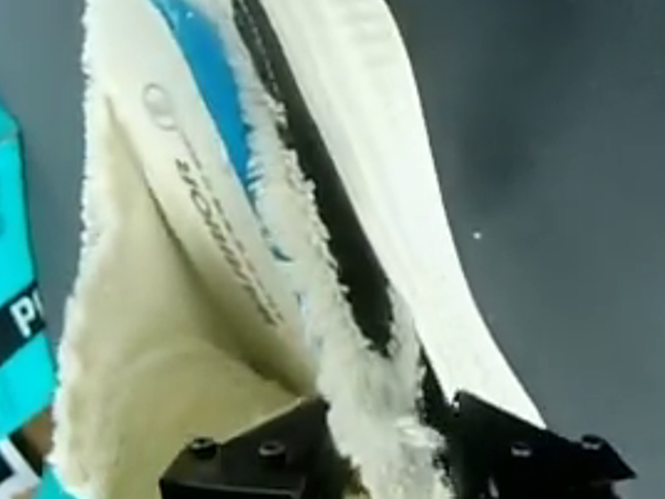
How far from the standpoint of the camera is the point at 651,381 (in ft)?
0.42

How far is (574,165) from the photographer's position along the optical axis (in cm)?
11.7

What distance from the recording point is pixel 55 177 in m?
0.26

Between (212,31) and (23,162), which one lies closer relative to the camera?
(212,31)

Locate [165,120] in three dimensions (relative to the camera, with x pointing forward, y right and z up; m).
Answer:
(0.113, -0.039, 0.029)

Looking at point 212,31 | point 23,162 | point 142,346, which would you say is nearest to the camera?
point 212,31

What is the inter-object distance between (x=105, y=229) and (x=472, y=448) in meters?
0.10

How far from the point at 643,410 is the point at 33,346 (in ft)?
1.36

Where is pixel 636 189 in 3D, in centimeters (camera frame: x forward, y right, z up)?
(11.0, 7.3, 1.4)

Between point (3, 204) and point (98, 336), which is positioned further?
point (3, 204)

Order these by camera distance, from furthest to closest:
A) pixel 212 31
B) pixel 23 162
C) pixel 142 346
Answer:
pixel 23 162 > pixel 142 346 > pixel 212 31

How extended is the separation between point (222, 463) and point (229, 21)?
81 mm

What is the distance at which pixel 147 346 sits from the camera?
12.1 centimetres

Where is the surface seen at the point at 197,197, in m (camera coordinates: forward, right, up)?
(0.116, -0.031, 0.011)

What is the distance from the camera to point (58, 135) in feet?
0.80

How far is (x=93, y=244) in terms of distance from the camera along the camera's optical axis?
0.12 m

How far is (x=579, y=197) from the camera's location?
0.391 feet

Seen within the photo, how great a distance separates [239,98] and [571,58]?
75mm

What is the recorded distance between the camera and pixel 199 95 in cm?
10.3

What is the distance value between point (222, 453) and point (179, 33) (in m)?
0.08

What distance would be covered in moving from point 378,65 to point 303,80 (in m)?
0.03

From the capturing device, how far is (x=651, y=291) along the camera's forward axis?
0.387ft

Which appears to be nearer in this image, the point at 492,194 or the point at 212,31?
the point at 212,31
